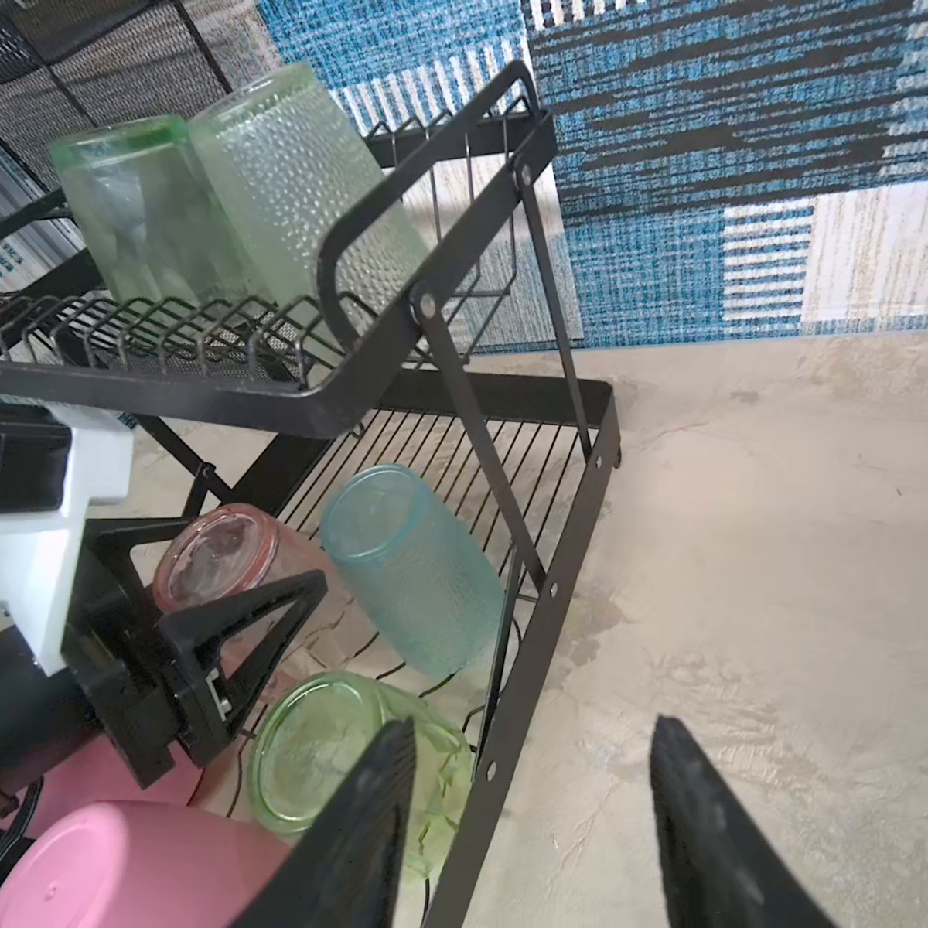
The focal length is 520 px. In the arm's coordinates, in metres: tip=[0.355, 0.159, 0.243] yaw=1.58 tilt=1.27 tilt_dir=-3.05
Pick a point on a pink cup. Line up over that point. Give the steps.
Pink cup: at (131, 864)
Where the gripper would land: (650, 918)
Offset right in the picture ≈ -0.188 m
Offset up in the picture ≈ 0.011 m
Picture right, in the arm's axes = (cos(yaw), sin(yaw)) = (cos(1.58), sin(1.58)) = (-0.009, 1.000)
Picture up, in the arm's axes = (-sin(yaw), cos(yaw)) = (-1.000, -0.009)
Move = offset right × picture right + offset up × picture up = -0.188 × (-0.009, 1.000) + 0.011 × (-1.000, -0.009) = (-0.009, -0.188) m
New position = tip + move = (0.355, 0.159) + (-0.009, -0.188) = (0.346, -0.029) m
Distance to move = √((-0.009)² + (-0.188)²) = 0.188 m
Lined up to begin with (within 0.02 m)? 0.188 ≥ 0.02, so no
